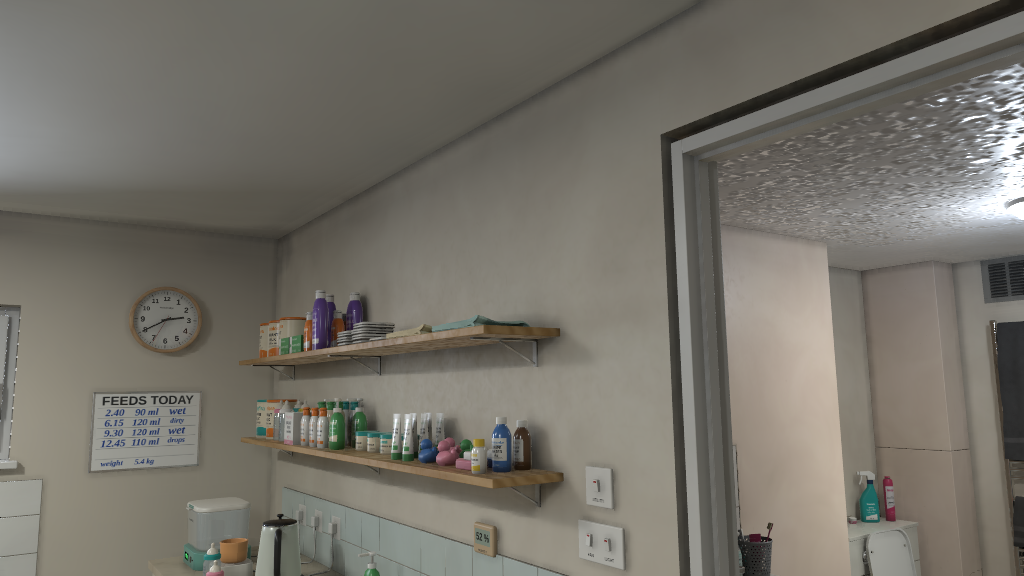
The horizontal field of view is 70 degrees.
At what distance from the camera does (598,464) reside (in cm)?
162.5

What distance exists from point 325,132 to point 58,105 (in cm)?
69.1

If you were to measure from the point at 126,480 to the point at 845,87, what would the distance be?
318.7 centimetres

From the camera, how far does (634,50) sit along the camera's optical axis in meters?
1.62

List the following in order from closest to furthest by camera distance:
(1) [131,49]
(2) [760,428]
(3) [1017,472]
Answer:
(1) [131,49], (2) [760,428], (3) [1017,472]

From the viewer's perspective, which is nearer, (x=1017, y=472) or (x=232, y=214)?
(x=232, y=214)

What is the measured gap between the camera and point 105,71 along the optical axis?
174.7 cm

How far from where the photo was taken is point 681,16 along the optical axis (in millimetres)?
1509

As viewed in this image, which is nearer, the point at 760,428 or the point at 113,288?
the point at 760,428

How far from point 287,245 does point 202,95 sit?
170.3 centimetres

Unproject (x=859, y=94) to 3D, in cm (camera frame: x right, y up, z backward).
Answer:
(56.6, 31.5, -119.3)

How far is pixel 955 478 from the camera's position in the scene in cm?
384.8

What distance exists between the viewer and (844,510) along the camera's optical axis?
10.736 ft

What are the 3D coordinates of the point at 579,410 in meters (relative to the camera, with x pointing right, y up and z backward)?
(0.156, -0.283, -1.690)

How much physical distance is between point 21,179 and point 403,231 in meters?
1.39

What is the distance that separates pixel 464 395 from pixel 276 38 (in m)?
1.06

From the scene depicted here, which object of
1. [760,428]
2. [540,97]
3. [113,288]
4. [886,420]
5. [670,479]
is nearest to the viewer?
[670,479]

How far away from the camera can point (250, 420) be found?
11.480ft

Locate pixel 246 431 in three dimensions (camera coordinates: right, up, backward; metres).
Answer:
(-1.262, -0.682, -3.483)

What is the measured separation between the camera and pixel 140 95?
1.89 m

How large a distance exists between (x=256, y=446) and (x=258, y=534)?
1.342ft

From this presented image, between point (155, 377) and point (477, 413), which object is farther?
point (155, 377)

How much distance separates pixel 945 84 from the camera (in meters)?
1.16
